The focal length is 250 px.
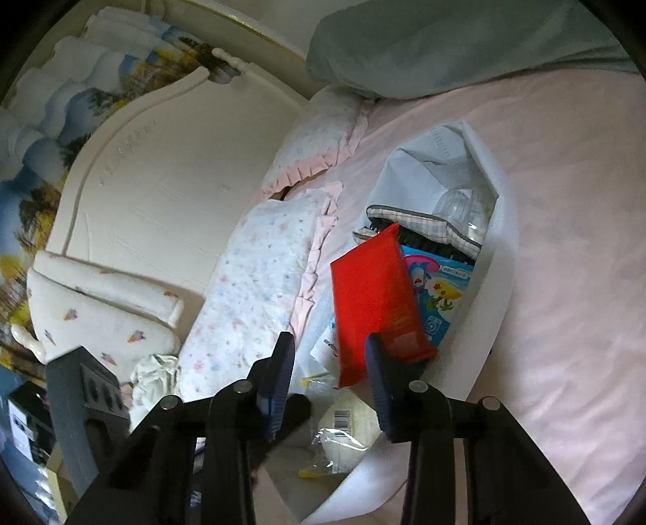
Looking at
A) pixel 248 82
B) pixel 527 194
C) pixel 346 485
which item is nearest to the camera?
pixel 346 485

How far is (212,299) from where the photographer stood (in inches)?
21.59

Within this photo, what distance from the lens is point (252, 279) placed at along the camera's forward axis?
490mm

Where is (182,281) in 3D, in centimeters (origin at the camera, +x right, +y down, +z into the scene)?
(-42.4, 1.2, 64.0)

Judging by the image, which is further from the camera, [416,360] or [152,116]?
[152,116]

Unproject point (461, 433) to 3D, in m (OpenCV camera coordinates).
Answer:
(0.044, 0.052, 0.062)

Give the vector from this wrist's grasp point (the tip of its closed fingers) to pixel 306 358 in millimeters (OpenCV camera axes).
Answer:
(-20, 35, 80)

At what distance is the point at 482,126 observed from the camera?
0.871ft

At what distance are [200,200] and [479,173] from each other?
0.755 meters

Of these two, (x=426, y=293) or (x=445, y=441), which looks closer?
(x=445, y=441)

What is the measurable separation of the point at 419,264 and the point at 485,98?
0.379 m

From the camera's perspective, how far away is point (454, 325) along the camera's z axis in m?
0.112

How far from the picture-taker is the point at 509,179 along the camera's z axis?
8.21 inches

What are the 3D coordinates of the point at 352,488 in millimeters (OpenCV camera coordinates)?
(14, 122, 105)

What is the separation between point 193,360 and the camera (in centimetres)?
45.0

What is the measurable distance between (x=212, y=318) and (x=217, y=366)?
124 mm

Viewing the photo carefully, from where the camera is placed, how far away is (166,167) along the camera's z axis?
0.621 m

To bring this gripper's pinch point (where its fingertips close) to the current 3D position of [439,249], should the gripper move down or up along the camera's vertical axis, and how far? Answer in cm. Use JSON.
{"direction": "up", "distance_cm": 6.0}

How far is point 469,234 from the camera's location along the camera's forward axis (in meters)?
0.227

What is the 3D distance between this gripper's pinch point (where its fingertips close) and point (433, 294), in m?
0.068

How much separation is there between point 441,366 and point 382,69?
23.59 inches

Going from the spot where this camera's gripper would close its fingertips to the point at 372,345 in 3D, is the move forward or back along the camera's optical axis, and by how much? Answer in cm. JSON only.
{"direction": "back", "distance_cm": 2.3}

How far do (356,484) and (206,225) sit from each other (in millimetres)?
766

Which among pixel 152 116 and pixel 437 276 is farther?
pixel 152 116

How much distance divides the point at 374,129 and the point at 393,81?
144mm

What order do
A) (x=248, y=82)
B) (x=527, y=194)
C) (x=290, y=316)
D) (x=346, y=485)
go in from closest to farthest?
(x=346, y=485)
(x=527, y=194)
(x=290, y=316)
(x=248, y=82)

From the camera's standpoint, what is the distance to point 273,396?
3.04 inches
